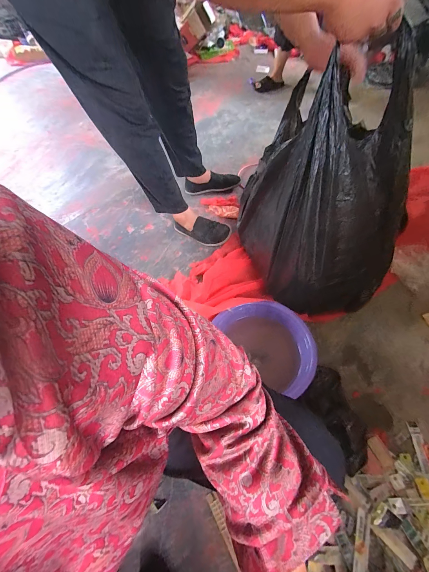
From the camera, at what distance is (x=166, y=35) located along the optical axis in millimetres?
726

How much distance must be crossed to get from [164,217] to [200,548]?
1.089m

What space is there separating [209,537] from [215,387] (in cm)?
59.1

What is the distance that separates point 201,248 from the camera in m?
1.020

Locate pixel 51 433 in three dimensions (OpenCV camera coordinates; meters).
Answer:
(-0.055, 0.050, 0.084)

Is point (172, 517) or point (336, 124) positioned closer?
point (336, 124)

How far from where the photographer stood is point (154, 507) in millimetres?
580

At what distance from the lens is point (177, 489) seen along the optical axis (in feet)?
1.962

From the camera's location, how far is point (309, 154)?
560 millimetres

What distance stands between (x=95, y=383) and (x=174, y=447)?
0.873 feet

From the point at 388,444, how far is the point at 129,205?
4.288 feet

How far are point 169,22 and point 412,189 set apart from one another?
49.88 inches

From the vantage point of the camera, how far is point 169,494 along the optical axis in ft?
1.945

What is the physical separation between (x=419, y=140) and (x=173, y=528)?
213.1cm

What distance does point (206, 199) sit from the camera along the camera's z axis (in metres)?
1.178

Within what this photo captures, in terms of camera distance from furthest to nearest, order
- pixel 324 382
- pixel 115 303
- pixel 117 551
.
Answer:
pixel 324 382 > pixel 117 551 > pixel 115 303

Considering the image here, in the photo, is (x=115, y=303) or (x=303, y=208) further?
(x=303, y=208)

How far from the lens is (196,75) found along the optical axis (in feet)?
6.989

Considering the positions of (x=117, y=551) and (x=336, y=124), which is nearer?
(x=117, y=551)

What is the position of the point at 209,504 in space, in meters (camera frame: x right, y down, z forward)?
(-0.012, 0.512, 0.575)

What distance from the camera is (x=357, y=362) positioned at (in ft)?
2.430

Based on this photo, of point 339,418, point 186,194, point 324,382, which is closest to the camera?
point 339,418

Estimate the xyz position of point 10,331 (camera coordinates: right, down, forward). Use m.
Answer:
(-0.066, 0.015, 0.079)
